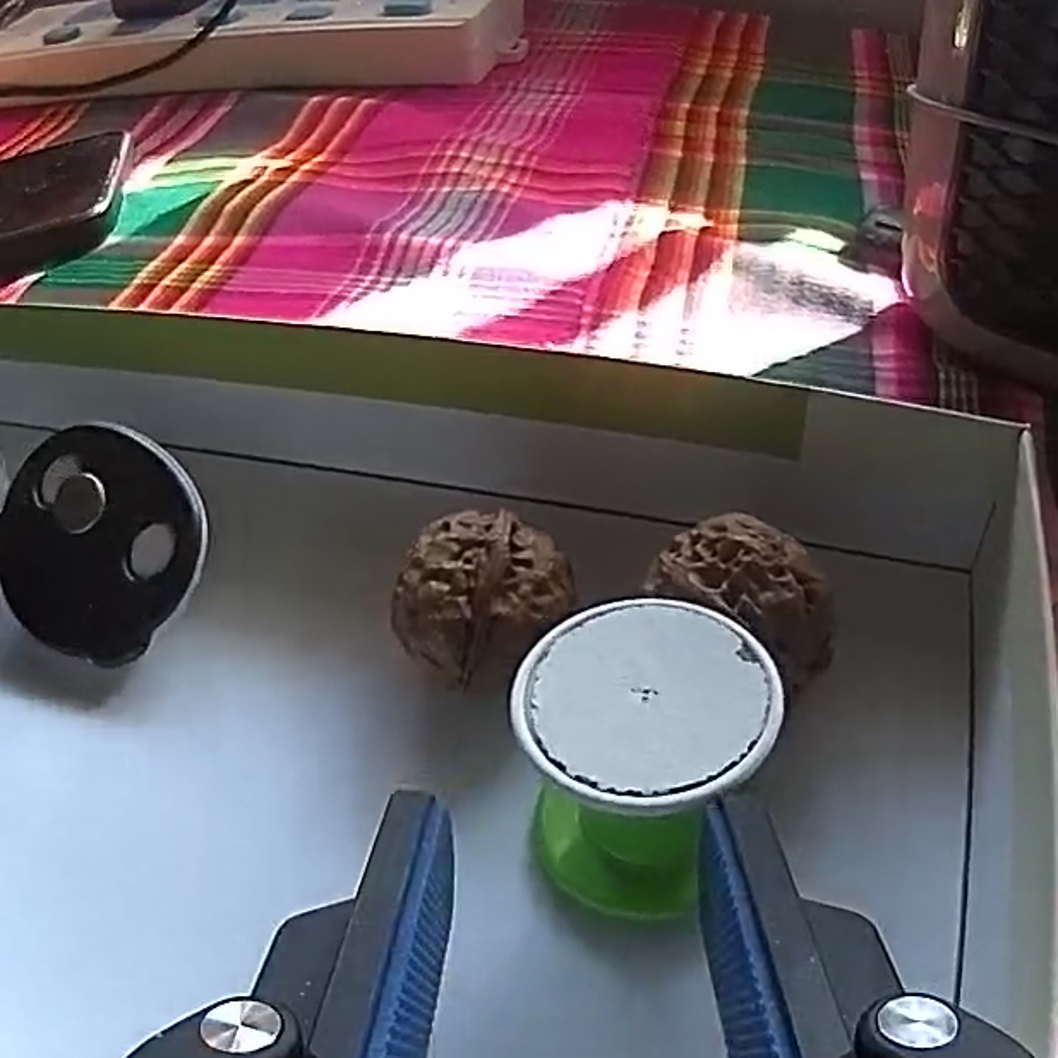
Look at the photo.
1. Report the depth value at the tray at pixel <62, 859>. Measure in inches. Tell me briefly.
Maybe 5.9 inches.
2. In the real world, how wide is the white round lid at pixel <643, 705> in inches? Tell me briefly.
Approximately 1.3 inches.
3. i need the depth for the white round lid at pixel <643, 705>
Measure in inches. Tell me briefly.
Approximately 5.1 inches.
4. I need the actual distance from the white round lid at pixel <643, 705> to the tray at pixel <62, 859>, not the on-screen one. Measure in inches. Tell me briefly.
Estimated: 3.8 inches.
